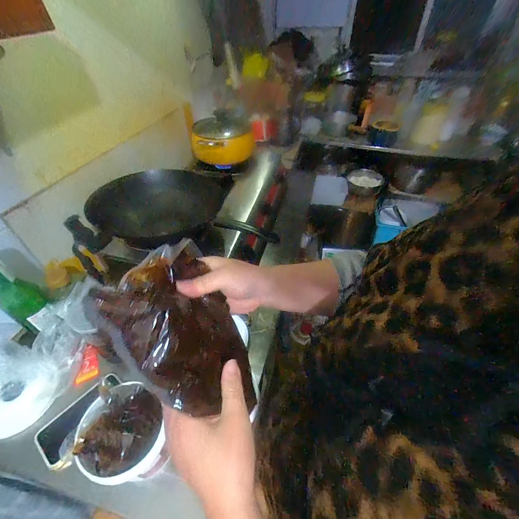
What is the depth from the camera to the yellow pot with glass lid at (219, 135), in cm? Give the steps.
Edges: (190, 139), (254, 139)
Actual size across the view: about 23.2 cm
Size in the image = 254 - 190 = 64 px
Focal length: about 270 px
Distance from the camera = focal length * actual size / size in the image = 270 * 23.2 / 64 = 97.9 cm
